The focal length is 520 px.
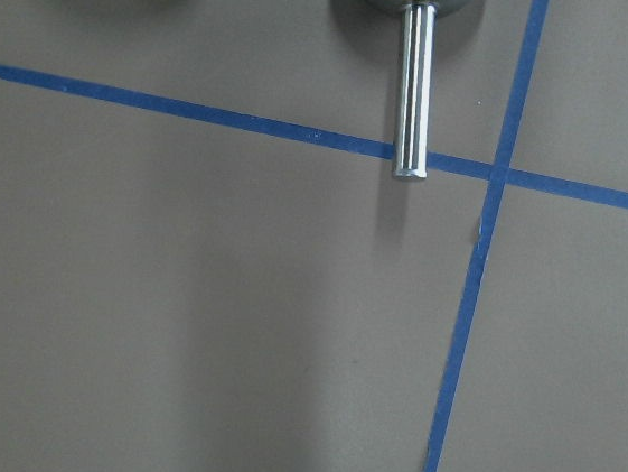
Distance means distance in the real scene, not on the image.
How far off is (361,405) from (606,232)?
0.191 m

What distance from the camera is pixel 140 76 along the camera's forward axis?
0.342 metres

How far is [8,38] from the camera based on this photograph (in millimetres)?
349

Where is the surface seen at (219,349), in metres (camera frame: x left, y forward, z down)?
(0.062, 0.346, 0.075)

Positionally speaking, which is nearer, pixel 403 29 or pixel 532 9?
pixel 403 29

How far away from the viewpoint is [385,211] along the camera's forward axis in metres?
0.331

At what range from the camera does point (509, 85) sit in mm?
319

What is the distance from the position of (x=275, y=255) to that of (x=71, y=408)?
0.177 m

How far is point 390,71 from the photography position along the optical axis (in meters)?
0.326

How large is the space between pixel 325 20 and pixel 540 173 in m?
0.166

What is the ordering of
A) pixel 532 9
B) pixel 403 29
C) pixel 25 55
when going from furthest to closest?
pixel 25 55, pixel 532 9, pixel 403 29

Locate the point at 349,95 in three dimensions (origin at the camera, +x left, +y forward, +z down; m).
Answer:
(-0.023, 0.329, -0.089)

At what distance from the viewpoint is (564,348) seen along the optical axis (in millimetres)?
324

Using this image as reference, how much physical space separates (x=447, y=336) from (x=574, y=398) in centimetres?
9.0

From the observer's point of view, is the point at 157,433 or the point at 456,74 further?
the point at 157,433

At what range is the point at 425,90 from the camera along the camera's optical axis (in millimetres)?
277

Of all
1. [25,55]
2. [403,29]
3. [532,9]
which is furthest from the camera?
[25,55]

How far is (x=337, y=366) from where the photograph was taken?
0.339 meters

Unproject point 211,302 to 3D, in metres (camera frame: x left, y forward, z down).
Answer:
(0.068, 0.345, 0.044)

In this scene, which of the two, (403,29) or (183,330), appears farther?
(183,330)

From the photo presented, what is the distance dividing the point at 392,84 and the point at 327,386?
19.9cm

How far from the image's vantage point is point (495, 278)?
1.071 feet

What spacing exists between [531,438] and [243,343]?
0.647 feet
